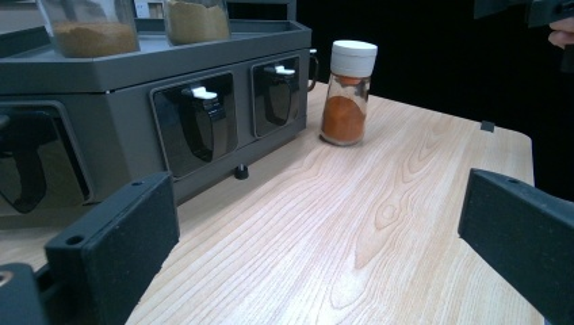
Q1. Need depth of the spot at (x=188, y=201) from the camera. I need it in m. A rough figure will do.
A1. 0.30 metres

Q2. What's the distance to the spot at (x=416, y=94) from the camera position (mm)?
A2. 836 millimetres

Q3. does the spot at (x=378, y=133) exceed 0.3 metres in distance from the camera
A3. yes

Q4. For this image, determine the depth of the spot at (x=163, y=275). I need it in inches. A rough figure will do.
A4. 9 inches

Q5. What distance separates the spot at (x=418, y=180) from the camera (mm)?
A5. 360 millimetres

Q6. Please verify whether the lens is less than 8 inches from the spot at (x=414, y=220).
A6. no

